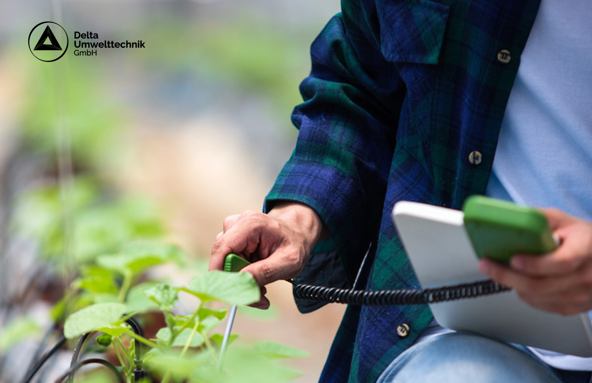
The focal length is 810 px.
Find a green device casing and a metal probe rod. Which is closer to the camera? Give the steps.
Green device casing: pixel (506, 228), depth ≈ 61.3 cm
Metal probe rod: pixel (226, 335), depth ≈ 78.6 cm
Compare the depths: 61.3 < 78.6
Answer: green device casing
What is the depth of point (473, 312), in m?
0.774
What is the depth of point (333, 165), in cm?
96.3
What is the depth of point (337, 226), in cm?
95.1
